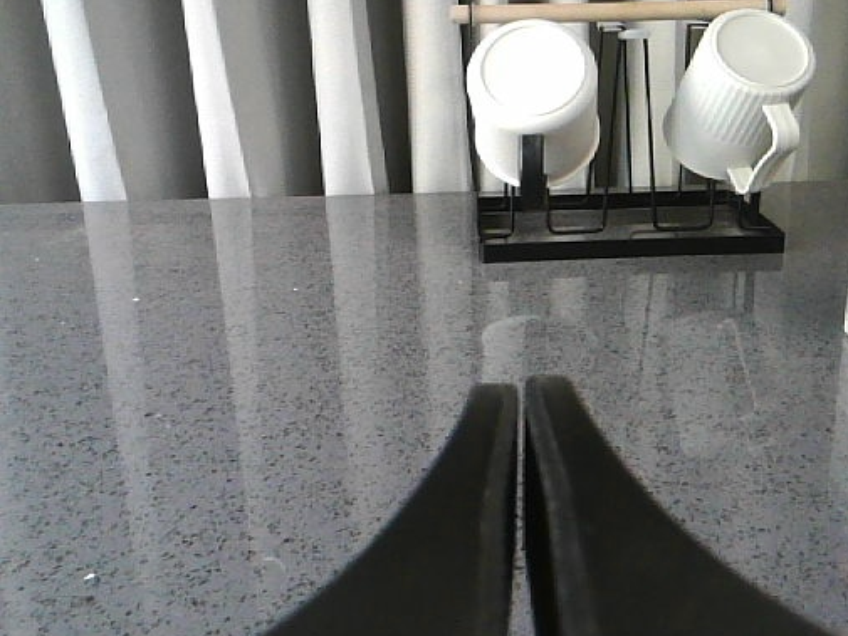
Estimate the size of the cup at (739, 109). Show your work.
True size ≈ 11.7 cm
Edge pixels: (708, 177), (783, 19)
Apparent size = √((783 − 708)² + (177 − 19)²) = 175 px
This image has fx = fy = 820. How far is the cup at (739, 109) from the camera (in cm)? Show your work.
Depth = focal length × true size ÷ apparent size = 820 × 11.7 ÷ 175 = 54.8 cm
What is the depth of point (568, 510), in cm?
7.9
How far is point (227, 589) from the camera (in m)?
0.29
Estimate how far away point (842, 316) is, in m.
0.49
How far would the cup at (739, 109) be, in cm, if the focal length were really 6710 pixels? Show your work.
Depth = focal length × true size ÷ apparent size = 6710 × 11.7 ÷ 175 = 448.6 cm
